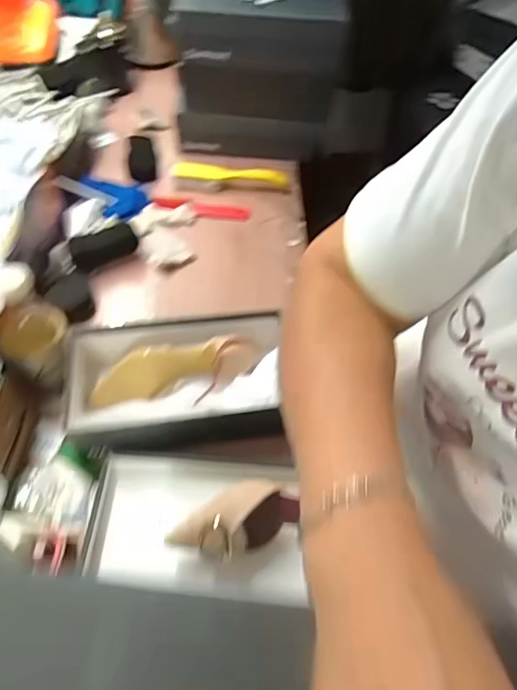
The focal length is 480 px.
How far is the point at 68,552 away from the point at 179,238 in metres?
0.547

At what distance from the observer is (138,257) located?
33.52 inches

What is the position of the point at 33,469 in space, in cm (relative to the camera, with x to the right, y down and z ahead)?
(-29.3, 16.1, 62.2)

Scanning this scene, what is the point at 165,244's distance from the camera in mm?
861

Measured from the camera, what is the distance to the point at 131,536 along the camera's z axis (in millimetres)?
575

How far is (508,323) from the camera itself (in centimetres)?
23.5

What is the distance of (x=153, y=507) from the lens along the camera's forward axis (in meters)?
0.597

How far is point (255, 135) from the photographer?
3.346 ft

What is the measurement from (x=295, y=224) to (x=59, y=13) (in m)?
0.768

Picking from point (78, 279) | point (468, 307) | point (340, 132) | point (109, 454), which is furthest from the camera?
point (340, 132)

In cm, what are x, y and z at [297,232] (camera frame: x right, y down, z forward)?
(7.4, -21.4, 91.0)

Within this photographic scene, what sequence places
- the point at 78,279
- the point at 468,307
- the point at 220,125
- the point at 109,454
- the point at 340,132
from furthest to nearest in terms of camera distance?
the point at 340,132, the point at 220,125, the point at 78,279, the point at 109,454, the point at 468,307

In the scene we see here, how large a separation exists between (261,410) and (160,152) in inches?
27.36

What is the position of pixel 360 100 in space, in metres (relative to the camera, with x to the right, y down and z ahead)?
(0.294, -0.702, 1.370)

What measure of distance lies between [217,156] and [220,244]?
265mm

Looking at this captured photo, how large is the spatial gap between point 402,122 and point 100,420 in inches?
48.99

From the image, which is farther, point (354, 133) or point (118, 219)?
point (354, 133)

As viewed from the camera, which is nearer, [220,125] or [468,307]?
[468,307]

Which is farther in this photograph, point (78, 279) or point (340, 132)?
point (340, 132)

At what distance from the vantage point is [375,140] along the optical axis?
1.431m

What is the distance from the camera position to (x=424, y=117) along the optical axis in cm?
133.6

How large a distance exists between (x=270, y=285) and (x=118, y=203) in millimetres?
335

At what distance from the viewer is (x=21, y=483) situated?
0.605m
